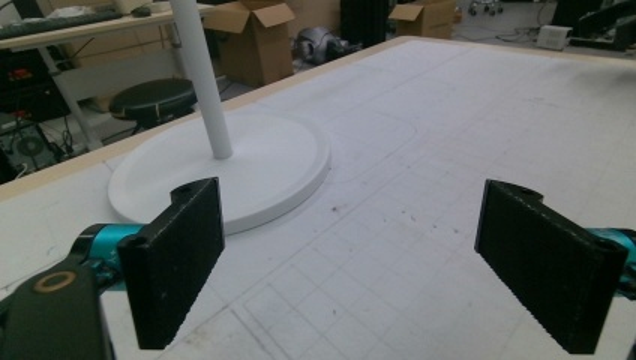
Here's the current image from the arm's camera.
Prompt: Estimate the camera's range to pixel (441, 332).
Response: 0.168 m

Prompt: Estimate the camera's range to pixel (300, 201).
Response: 0.264 m

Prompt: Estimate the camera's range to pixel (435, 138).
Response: 0.334 m

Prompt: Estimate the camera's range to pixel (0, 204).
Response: 0.295 m

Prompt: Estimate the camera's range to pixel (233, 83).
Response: 2.563 m

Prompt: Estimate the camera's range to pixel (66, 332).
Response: 0.047 m

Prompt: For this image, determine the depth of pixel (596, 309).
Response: 0.063 m

